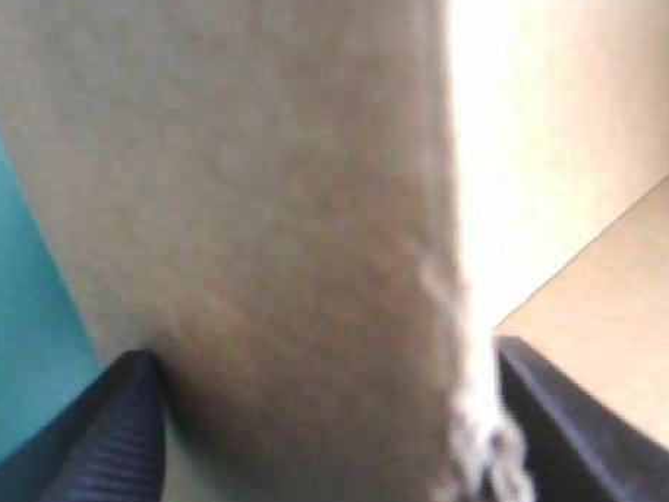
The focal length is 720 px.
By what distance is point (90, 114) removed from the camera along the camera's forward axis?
96 millimetres

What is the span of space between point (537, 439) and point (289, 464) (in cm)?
3.3

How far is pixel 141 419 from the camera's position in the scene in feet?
0.341

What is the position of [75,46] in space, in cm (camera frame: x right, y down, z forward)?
(-3.3, -2.6, 9.0)

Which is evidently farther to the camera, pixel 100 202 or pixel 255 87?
pixel 100 202

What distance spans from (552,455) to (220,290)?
0.150 feet

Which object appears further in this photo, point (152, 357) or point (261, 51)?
point (152, 357)

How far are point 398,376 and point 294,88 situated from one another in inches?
1.21

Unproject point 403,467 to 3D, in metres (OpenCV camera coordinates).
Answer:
(0.007, 0.024, 0.081)

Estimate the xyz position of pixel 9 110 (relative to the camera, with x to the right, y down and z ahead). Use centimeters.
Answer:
(-5.4, -2.3, 11.8)

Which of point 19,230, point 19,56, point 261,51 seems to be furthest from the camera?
point 19,230

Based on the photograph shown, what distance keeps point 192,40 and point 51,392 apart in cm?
23.8

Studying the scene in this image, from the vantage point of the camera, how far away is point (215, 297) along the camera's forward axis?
94mm

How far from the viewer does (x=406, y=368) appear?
7.3 cm

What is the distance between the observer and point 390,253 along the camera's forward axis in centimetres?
6.6

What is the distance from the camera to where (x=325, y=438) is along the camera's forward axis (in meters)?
0.091

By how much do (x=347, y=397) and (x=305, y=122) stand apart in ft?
0.109

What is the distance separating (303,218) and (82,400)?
4.6cm

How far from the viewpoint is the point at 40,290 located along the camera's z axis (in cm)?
27.2

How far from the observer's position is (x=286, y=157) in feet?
0.229

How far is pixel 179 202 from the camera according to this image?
0.089m

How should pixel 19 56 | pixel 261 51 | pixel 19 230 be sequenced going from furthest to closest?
1. pixel 19 230
2. pixel 19 56
3. pixel 261 51

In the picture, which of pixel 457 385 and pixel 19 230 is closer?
pixel 457 385
